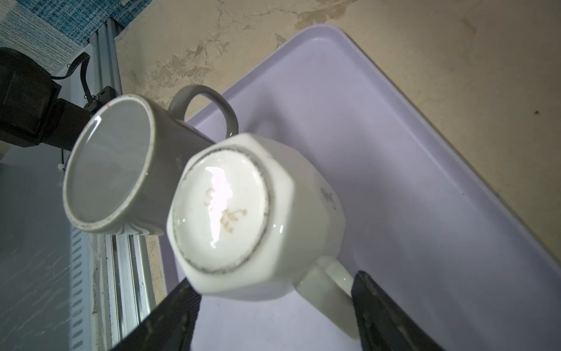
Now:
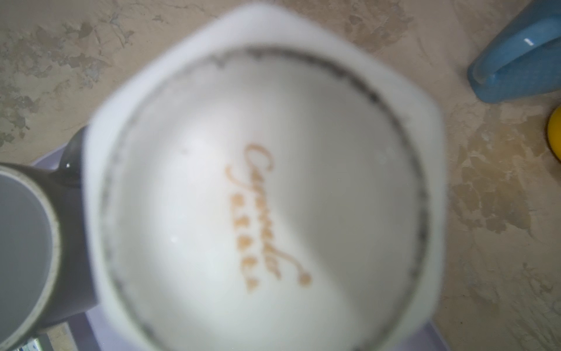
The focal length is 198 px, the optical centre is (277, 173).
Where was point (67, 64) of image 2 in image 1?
[186, 75]
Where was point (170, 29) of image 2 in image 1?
[255, 32]
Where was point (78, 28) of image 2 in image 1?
[195, 50]
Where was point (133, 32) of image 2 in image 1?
[229, 43]
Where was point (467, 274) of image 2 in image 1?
out of view
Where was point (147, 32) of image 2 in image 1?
[238, 40]
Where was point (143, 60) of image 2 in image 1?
[233, 61]
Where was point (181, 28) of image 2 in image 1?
[263, 29]
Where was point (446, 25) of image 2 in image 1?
out of view
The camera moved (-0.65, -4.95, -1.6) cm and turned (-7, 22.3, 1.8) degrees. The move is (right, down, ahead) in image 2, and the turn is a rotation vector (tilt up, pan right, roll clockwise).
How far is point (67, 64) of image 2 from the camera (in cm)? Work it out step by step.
In image 1: (186, 75)
Lens distortion: small, but non-square pixels can throw off triangulation
Depth by eye ≈ 22.1 cm
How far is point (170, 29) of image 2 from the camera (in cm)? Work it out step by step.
In image 1: (255, 32)
Lens distortion: small, but non-square pixels can throw off triangulation
Depth by eye ≈ 22.9 cm
